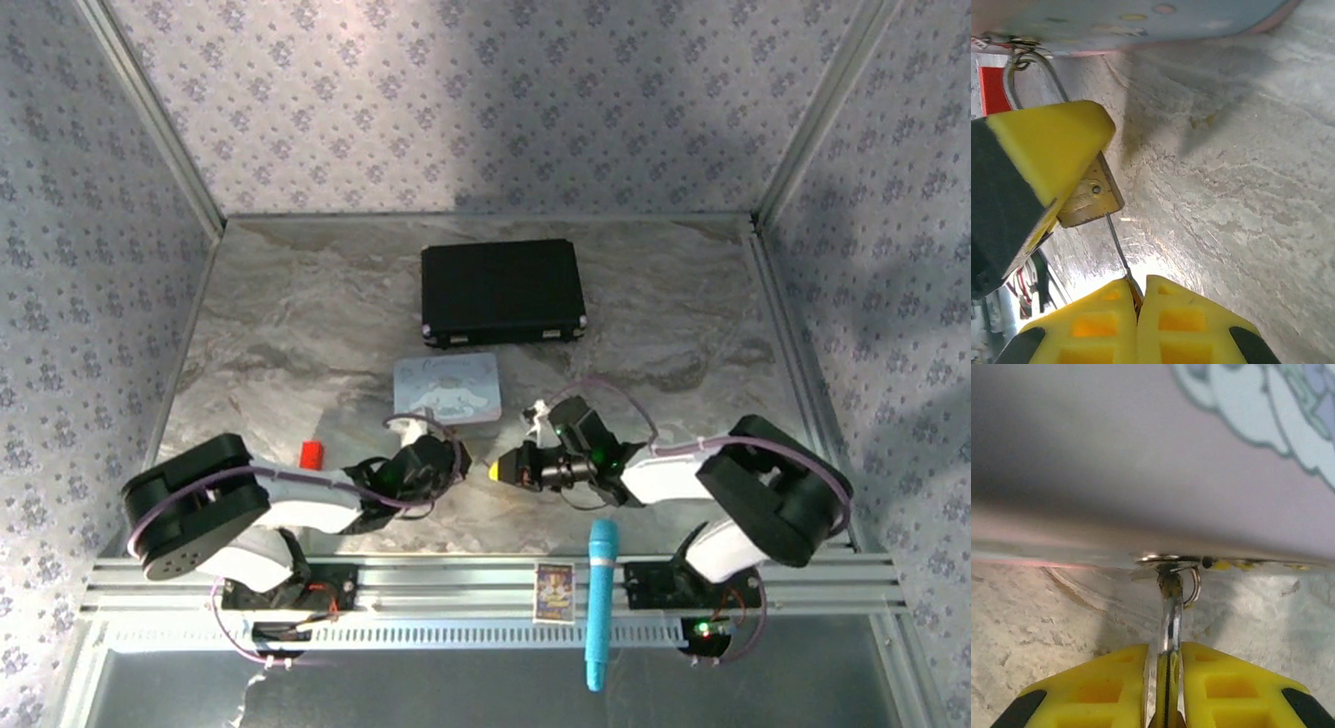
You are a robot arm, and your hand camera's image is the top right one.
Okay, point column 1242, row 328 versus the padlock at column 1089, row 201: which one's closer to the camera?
point column 1242, row 328
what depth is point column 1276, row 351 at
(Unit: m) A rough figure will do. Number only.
0.09
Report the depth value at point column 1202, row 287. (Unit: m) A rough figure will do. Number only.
0.11
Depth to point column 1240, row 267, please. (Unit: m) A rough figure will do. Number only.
0.10
